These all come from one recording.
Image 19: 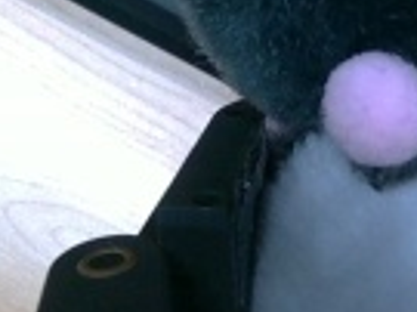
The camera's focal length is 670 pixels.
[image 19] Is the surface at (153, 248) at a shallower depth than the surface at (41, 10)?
Yes
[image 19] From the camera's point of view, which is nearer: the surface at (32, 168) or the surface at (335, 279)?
The surface at (335, 279) is nearer the lens.
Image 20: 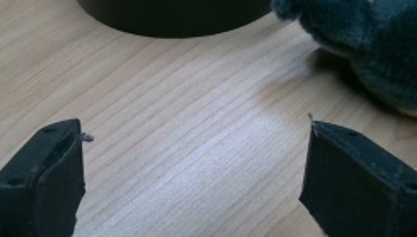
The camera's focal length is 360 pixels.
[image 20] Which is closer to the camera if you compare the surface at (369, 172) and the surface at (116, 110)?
The surface at (369, 172) is closest.
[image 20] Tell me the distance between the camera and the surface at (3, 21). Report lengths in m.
0.211 metres, roughly.
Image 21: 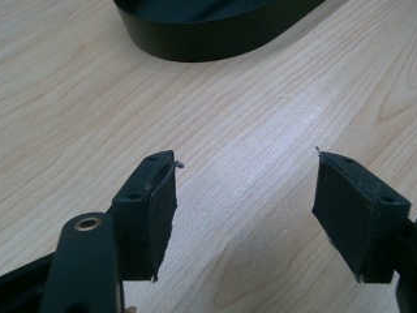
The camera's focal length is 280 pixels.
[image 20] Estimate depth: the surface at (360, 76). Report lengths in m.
Estimated at 0.167 metres.
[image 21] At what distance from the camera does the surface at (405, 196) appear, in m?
It's about 0.126 metres away.
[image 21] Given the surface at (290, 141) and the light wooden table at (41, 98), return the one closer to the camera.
The surface at (290, 141) is the nearer one.
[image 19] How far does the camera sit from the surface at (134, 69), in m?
It's 0.277 metres away.
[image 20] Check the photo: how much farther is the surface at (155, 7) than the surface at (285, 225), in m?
The surface at (155, 7) sits 0.049 metres further back.
